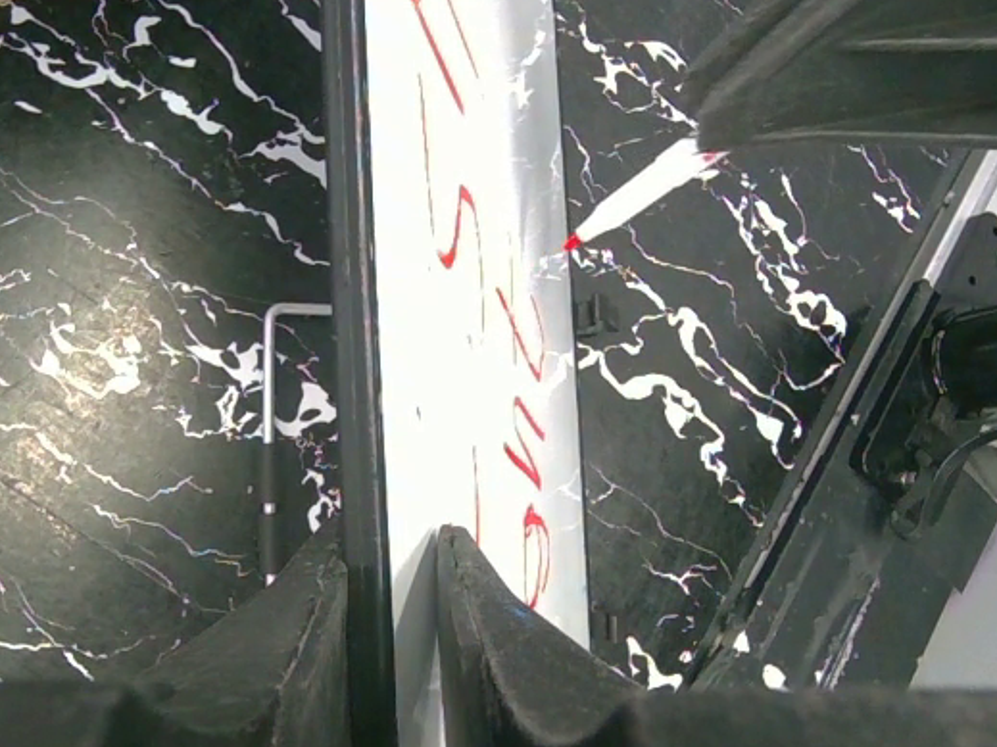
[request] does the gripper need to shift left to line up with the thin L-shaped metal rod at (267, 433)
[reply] yep
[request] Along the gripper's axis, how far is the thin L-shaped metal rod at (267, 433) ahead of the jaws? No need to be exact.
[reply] about 156 millimeters
